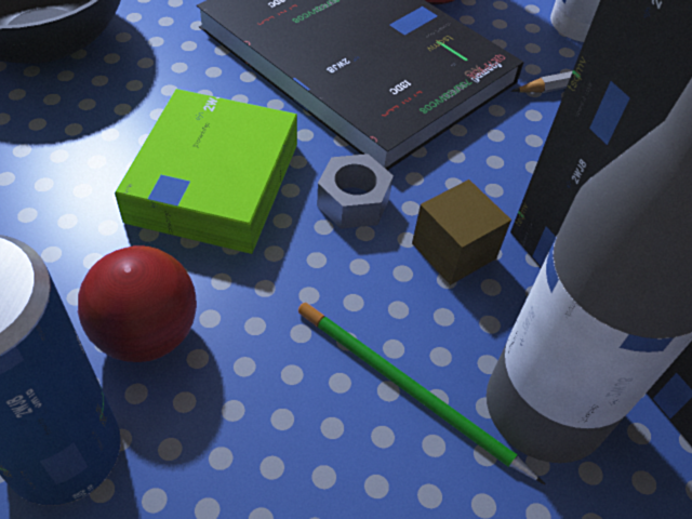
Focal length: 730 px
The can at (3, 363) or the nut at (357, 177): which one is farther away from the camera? the nut
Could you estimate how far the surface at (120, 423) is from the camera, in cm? approximately 34.4 cm
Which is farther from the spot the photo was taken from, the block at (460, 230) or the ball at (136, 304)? the block
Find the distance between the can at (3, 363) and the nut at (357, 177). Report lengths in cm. approximately 25.7 cm
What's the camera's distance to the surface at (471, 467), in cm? approximately 34.3 cm
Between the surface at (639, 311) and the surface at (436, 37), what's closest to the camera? the surface at (639, 311)
